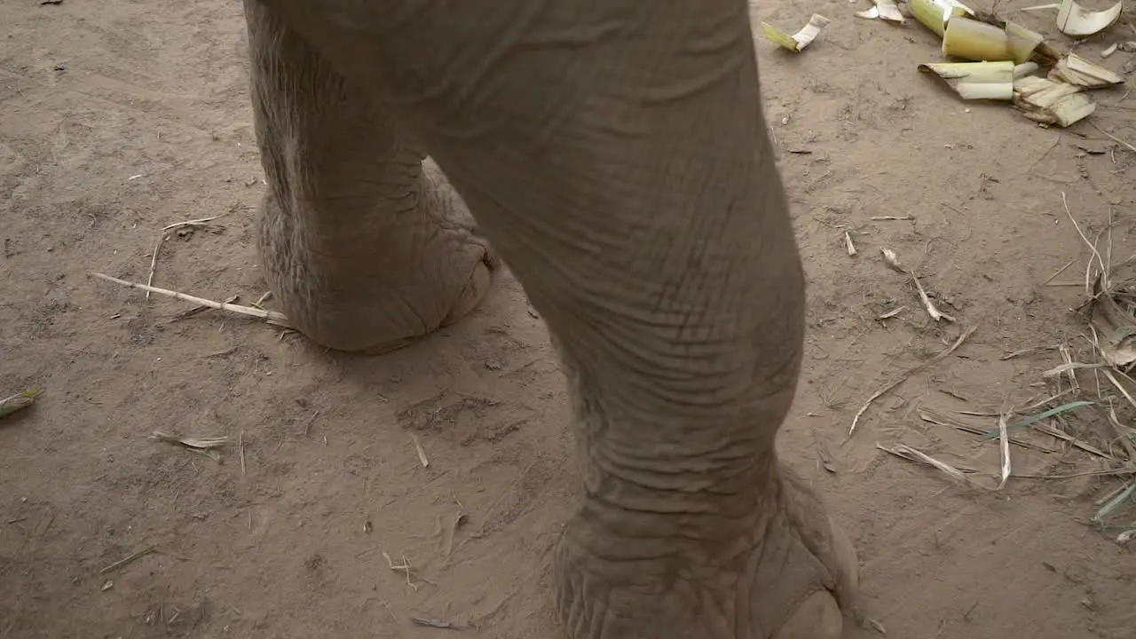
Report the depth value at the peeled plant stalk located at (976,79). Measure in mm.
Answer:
2671 millimetres
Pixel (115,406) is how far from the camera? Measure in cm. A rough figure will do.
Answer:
222 centimetres
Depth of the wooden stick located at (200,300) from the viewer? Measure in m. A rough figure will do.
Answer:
2.37 metres
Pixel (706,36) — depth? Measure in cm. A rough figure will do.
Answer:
145 centimetres
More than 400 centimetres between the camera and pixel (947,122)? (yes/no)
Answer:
no
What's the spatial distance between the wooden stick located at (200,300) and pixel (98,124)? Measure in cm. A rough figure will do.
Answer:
56 centimetres
